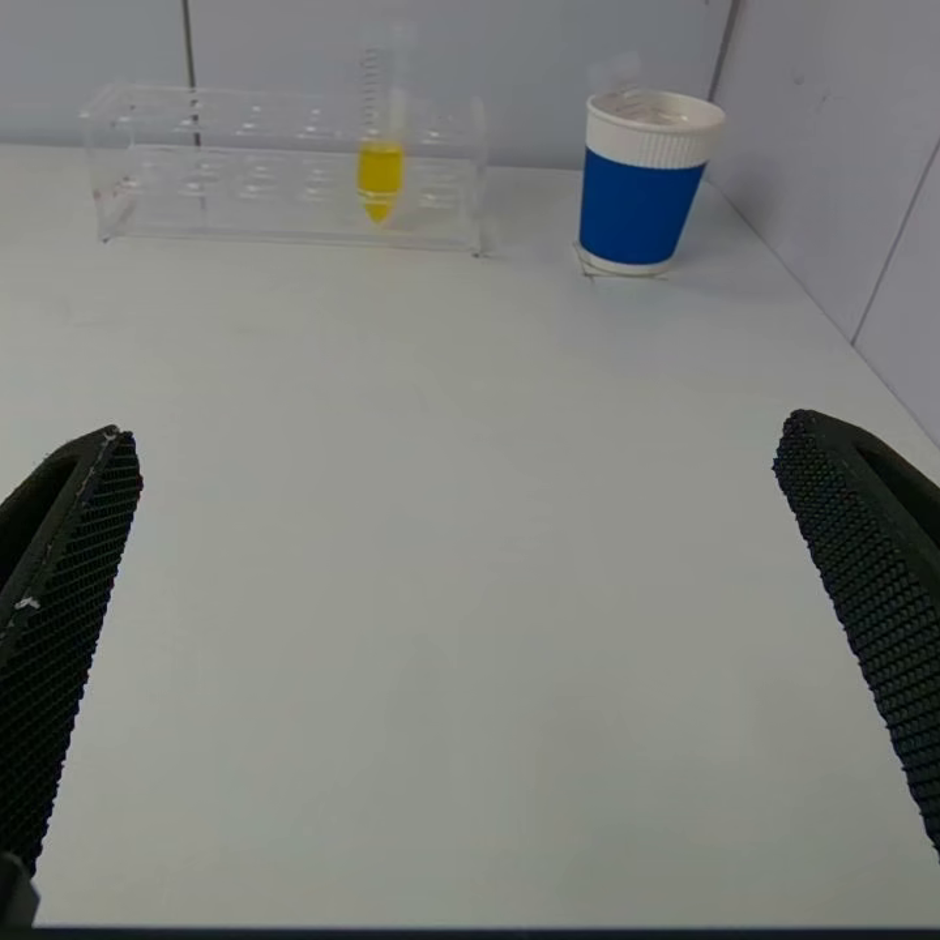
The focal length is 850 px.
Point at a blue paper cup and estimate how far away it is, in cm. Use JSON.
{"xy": [667, 125], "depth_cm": 49.9}
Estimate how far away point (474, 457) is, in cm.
36.1
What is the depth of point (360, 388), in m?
0.40
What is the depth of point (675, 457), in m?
0.37
